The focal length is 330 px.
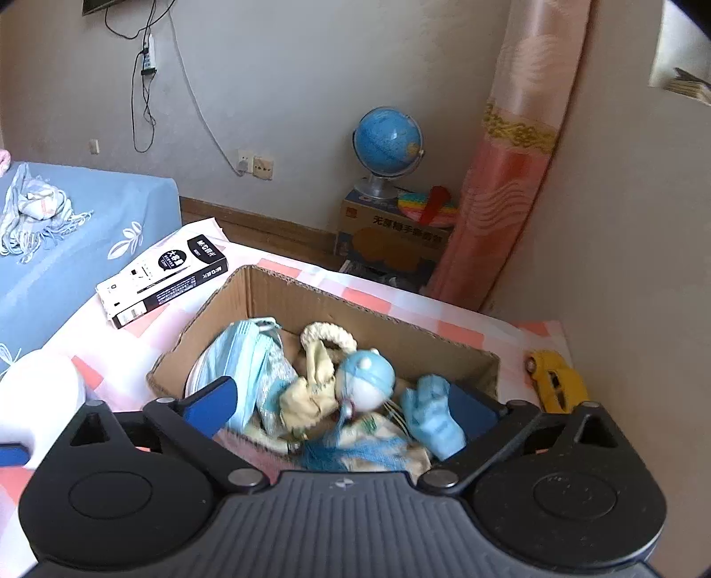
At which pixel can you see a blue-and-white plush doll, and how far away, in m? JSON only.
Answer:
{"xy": [367, 383], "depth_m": 0.239}

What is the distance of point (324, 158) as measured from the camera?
1.103 m

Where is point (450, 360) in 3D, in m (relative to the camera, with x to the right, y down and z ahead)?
(0.084, 0.046, 0.259)

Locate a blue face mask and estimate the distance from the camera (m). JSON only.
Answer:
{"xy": [245, 356], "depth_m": 0.224}

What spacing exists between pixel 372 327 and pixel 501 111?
54.8 centimetres

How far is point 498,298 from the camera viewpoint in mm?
736

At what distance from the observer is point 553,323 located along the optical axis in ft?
1.336

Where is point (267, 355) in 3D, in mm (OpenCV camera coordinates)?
(-61, 39, 248)

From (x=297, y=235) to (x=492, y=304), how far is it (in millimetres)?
850

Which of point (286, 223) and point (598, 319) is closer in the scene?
point (598, 319)

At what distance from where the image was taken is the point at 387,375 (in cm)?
25.0

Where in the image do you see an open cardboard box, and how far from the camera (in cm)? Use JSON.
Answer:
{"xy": [267, 294], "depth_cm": 29.0}

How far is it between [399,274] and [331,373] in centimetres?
81.6

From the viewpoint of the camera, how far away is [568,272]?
0.427 meters

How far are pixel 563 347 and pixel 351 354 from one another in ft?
0.992

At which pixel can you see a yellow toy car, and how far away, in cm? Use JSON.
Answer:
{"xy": [556, 383], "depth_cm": 28.2}

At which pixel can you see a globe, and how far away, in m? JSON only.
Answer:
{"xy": [387, 138], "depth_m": 0.823}

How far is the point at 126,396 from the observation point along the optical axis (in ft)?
0.798

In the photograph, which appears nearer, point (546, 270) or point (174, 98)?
point (546, 270)

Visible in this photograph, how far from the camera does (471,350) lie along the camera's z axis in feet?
0.811

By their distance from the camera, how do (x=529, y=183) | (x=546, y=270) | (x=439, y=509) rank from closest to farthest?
(x=439, y=509)
(x=546, y=270)
(x=529, y=183)

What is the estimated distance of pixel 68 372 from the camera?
17.5 centimetres
